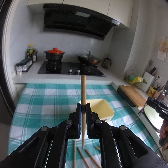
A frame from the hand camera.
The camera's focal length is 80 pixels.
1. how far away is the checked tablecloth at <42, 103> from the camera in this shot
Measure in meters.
~0.463 m.
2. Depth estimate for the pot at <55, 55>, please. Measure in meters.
~0.769 m.
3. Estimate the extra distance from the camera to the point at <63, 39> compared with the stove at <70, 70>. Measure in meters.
~0.186 m.
